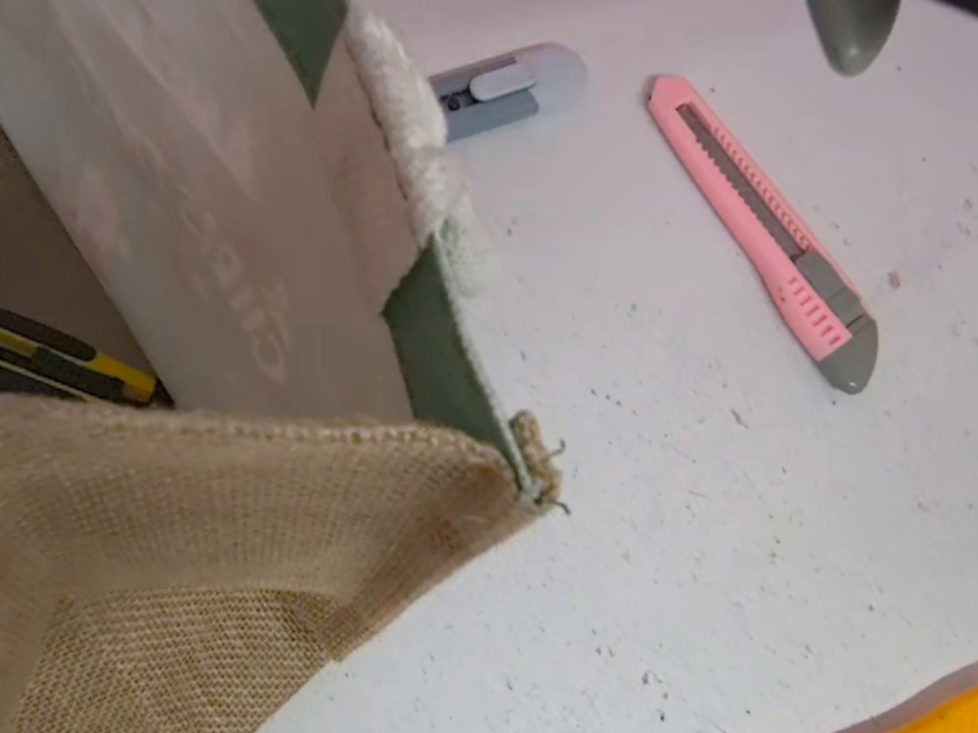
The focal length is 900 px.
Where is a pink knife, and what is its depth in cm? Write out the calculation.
Pixel: (828, 319)
Endpoints: (655, 79), (870, 376)
Apparent size = √((870 - 655)² + (376 - 79)²) = 367 px
True size ≈ 15.8 cm
Depth = focal length × true size / apparent size = 900 × 15.8 / 367 = 38.7 cm
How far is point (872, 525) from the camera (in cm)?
37.8
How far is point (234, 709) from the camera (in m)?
0.303
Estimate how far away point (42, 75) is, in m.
0.300
